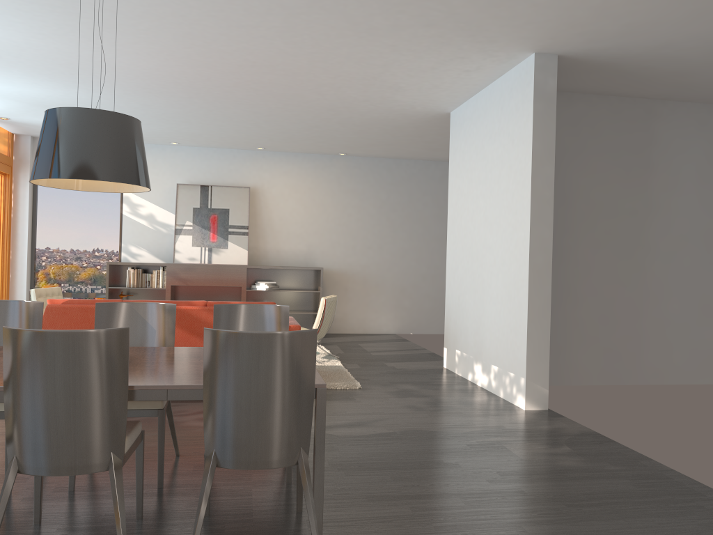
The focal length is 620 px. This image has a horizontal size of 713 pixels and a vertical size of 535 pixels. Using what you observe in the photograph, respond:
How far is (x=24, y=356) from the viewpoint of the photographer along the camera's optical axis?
7.70 ft

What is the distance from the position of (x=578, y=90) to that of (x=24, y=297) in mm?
8696

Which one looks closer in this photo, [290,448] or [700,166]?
[290,448]

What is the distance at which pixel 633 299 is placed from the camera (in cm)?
677

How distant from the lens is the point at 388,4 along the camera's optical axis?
4.51m

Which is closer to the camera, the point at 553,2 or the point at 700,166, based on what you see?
the point at 553,2

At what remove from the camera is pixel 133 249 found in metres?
10.3

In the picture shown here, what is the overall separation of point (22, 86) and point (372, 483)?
615 cm

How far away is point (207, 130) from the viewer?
9119mm

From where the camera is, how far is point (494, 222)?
20.4 feet

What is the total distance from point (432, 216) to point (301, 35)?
6411mm

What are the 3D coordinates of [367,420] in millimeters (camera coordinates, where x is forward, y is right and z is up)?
(4926, 92, -1262)

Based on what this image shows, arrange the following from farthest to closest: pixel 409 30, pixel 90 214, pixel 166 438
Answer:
pixel 90 214
pixel 409 30
pixel 166 438

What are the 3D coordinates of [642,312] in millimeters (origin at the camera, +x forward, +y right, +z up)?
(6788, 3142, -553)

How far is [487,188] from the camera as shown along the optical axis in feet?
21.0

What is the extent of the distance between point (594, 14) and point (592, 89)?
2032 millimetres

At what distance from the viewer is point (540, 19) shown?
4.72 m

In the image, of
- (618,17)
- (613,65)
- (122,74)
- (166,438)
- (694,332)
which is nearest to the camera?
(166,438)

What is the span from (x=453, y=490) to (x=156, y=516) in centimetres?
158

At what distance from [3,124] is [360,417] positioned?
7389mm

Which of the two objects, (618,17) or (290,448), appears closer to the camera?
(290,448)

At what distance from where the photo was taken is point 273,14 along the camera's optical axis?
4.76 meters

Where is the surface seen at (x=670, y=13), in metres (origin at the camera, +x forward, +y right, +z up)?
(4.53, 2.30, 1.82)
